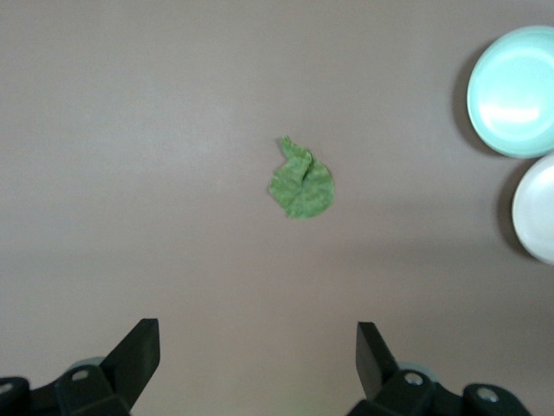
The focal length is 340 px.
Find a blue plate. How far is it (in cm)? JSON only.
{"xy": [511, 88], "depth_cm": 55.7}
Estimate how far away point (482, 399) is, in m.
0.093
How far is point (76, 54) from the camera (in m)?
0.578
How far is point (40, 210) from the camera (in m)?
0.620
